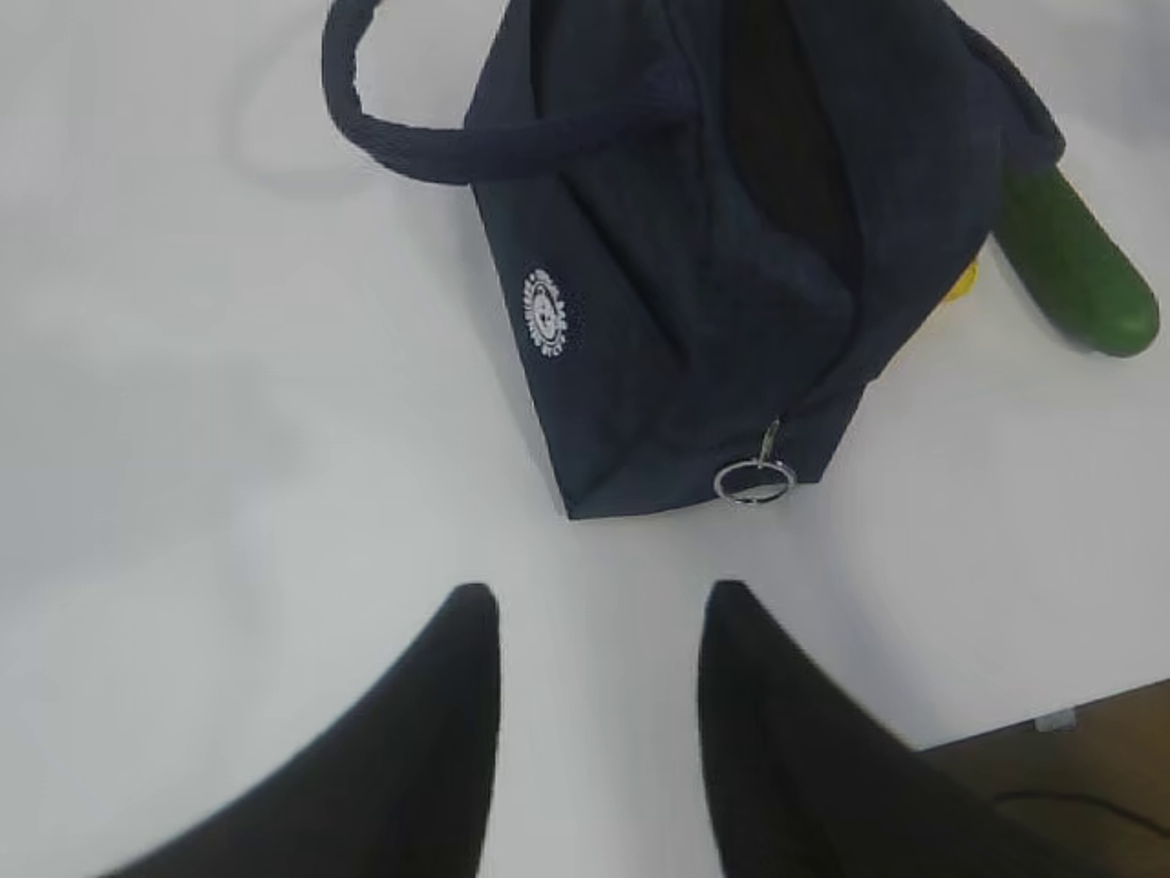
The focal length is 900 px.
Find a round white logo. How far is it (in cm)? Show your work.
Pixel: (549, 311)
Endpoints: (539, 269), (551, 358)
Apparent size = √((551 − 539)² + (358 − 269)²) = 90 px
Actual size ≈ 3.2 cm
Depth = focal length × actual size / apparent size = 900 × 3.2 / 90 = 32.0 cm
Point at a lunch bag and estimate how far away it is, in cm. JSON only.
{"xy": [695, 277], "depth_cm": 23.8}
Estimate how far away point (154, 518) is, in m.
0.33
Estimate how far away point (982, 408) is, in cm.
44.5
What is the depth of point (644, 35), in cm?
26.3
